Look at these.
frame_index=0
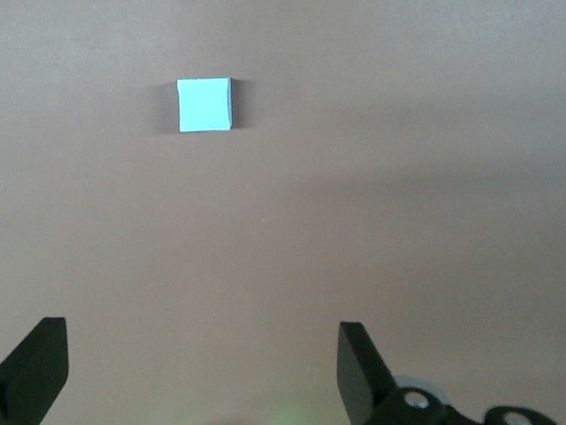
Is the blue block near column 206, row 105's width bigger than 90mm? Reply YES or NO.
NO
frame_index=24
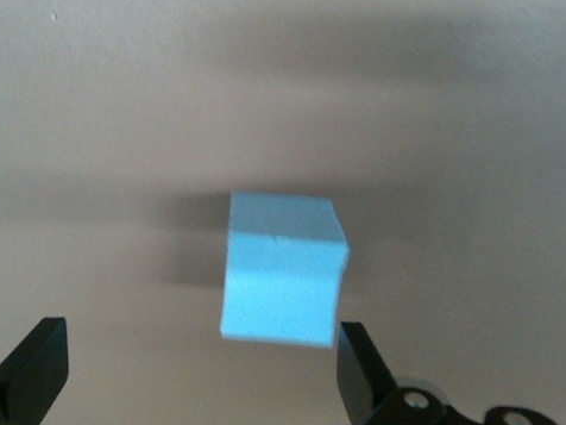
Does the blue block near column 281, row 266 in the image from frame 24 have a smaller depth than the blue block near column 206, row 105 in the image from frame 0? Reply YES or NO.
YES
